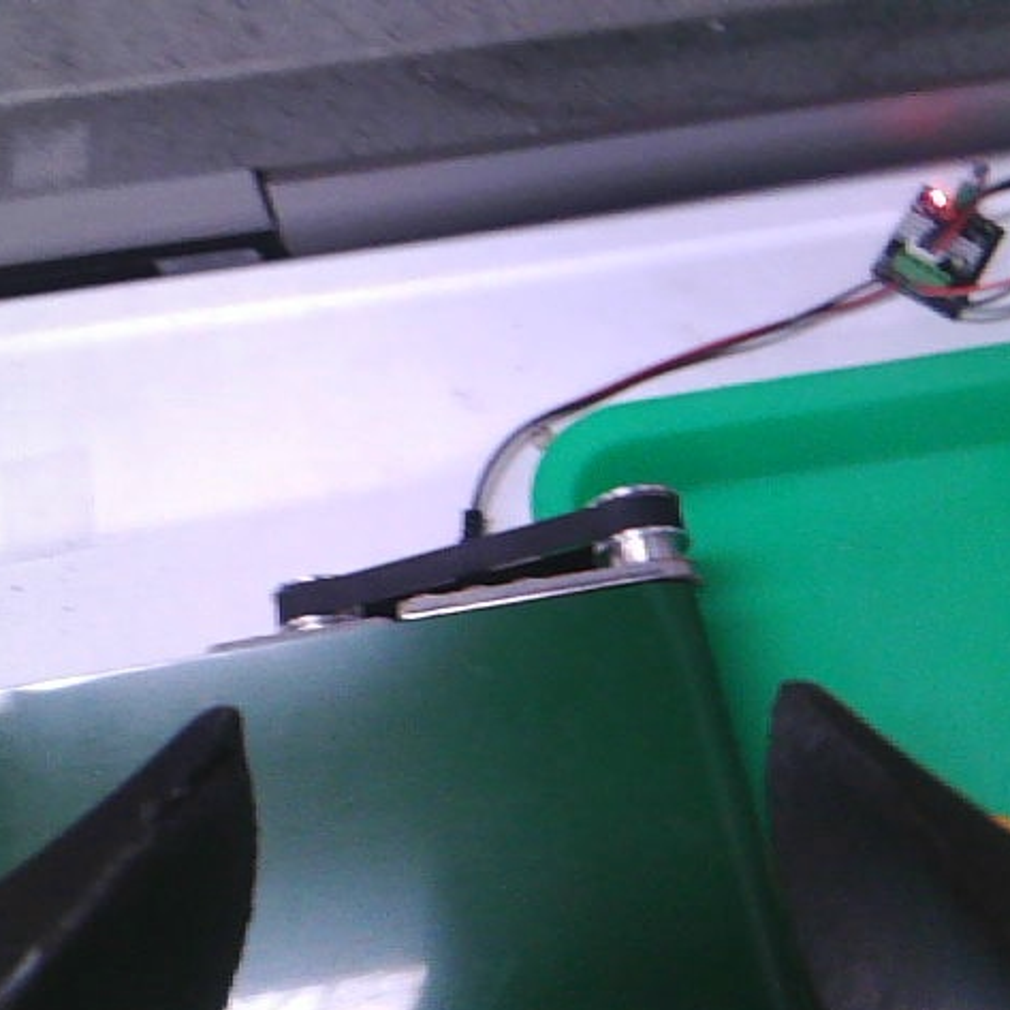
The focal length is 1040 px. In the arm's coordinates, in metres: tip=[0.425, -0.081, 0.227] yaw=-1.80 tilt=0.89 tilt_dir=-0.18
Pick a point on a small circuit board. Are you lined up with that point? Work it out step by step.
Small circuit board: at (938, 244)
Spot straight below the gripper: (557, 941)
Gap right in the picture ≈ 0.154 m
Gap up in the picture ≈ 0.244 m
Picture right, in the arm's axes = (cos(yaw), sin(yaw)) = (cos(-1.80), sin(-1.80)) = (-0.227, -0.974)
Picture up, in the arm's axes = (-sin(yaw), cos(yaw)) = (0.974, -0.227)
Move = gap right × picture right + gap up × picture up = 0.154 × (-0.227, -0.974) + 0.244 × (0.974, -0.227) = (0.203, -0.205) m
Goal = tip + move = (0.425, -0.081) + (0.203, -0.205) = (0.628, -0.286) m
Length of the move = √(0.203² + (-0.205)²) = 0.289 m
Lined up (within 0.02 m)? 0.289 ≥ 0.02, so no
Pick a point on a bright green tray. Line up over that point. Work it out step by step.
Bright green tray: at (934, 537)
Spot straight below the gripper: (557, 941)
Gap right in the picture ≈ 0.130 m
Gap up in the picture ≈ 0.129 m
Picture right, in the arm's axes = (cos(yaw), sin(yaw)) = (cos(-1.80), sin(-1.80)) = (-0.227, -0.974)
Picture up, in the arm's axes = (-sin(yaw), cos(yaw)) = (0.974, -0.227)
Move = gap right × picture right + gap up × picture up = 0.130 × (-0.227, -0.974) + 0.129 × (0.974, -0.227) = (0.096, -0.156) m
Goal = tip + move = (0.425, -0.081) + (0.096, -0.156) = (0.521, -0.237) m
Length of the move = √(0.096² + (-0.156)²) = 0.183 m
Lined up before the move (within 0.02 m)? 0.183 ≥ 0.02, so no
